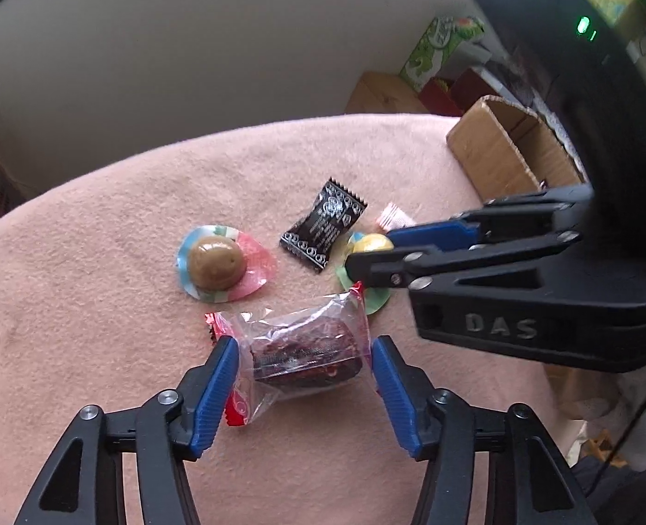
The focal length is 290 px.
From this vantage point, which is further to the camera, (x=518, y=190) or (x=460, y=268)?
(x=518, y=190)

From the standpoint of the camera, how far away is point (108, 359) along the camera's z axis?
0.346 ft

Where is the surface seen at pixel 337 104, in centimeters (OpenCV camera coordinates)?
(5.0, -49.1, 79.0)

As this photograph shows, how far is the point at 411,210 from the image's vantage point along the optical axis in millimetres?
195

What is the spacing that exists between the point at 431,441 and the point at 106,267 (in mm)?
162

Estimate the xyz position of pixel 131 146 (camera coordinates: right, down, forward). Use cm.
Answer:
(-46.7, -29.3, 54.5)

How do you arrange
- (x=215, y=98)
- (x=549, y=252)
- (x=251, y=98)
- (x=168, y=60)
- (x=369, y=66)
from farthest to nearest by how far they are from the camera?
(x=369, y=66), (x=251, y=98), (x=215, y=98), (x=168, y=60), (x=549, y=252)

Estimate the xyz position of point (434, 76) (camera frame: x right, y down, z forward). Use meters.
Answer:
(0.328, -0.534, 0.646)

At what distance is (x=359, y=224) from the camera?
17.6 centimetres

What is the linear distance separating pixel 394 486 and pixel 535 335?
0.137 meters

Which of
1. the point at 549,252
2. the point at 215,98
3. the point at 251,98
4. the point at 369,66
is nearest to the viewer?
the point at 549,252

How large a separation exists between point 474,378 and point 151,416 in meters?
0.191

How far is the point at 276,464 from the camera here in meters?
0.115

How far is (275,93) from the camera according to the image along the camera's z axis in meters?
0.643

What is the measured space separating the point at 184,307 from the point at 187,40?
1.804 feet

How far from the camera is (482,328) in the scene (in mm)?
62

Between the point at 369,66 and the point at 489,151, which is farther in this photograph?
the point at 369,66

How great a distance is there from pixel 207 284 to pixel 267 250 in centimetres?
3.8

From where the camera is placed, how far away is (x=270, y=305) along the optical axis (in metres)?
0.143

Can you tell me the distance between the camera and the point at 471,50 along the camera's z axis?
558mm

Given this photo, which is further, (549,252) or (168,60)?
(168,60)

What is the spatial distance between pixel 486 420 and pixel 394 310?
0.327ft

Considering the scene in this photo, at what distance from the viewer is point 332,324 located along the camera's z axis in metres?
0.117
